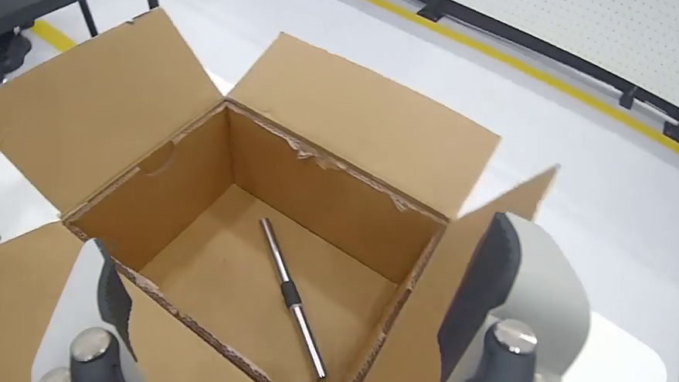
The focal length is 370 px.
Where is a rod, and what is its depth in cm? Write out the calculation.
Location: (288, 289)
Edges: (262, 219), (322, 379)
Apparent size = sqrt((322 - 262)^2 + (379 - 219)^2) = 171 px
Real size: about 21.0 cm
Distance from the camera = focal length * real size / apparent size = 370 * 21.0 / 171 = 45.4 cm
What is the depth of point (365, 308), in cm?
46.6
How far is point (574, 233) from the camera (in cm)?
135.2
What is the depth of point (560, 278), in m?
0.080
